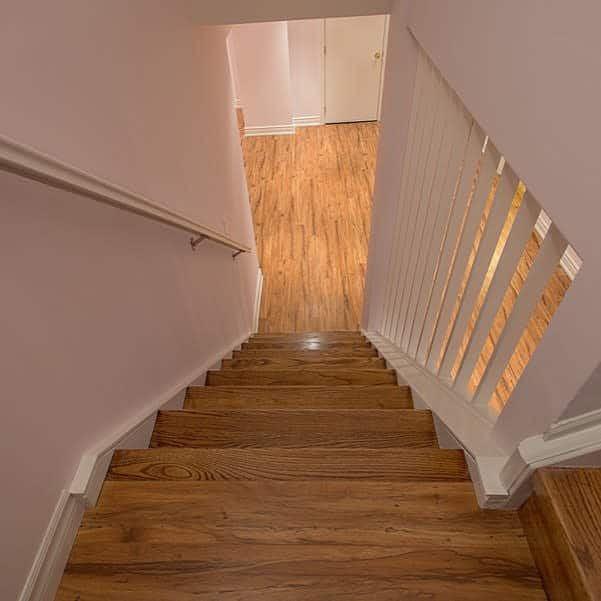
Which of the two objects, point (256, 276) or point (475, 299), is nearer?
point (475, 299)

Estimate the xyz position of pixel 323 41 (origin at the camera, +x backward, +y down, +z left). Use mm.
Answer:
(-5637, -3590, -319)

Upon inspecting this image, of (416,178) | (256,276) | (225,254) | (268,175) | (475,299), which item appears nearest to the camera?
(475,299)

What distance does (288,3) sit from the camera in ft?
5.94

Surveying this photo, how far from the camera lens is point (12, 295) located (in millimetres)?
811

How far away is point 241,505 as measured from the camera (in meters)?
1.01

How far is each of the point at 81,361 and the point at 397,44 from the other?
64.3 inches

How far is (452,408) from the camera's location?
4.55 feet

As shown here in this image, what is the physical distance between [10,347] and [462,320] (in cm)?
123

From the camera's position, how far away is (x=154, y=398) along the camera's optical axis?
4.96 ft

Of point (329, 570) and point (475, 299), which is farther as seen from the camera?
point (475, 299)

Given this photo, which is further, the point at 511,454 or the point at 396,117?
the point at 396,117

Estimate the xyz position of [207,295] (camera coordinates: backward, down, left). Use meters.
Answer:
(-2.18, -0.03, 0.50)

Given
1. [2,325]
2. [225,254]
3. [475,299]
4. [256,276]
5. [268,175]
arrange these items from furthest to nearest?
[268,175] → [256,276] → [225,254] → [475,299] → [2,325]

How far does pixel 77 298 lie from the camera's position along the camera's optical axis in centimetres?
102

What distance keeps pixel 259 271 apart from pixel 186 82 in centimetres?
238

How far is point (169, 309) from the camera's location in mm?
1633

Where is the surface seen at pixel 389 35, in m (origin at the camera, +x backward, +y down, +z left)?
(-1.75, -1.14, -0.38)

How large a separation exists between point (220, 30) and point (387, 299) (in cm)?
191

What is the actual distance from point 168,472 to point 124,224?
0.75 meters

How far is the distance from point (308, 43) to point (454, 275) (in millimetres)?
5585

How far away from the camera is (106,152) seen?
1.13 meters

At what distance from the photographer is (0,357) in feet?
2.57
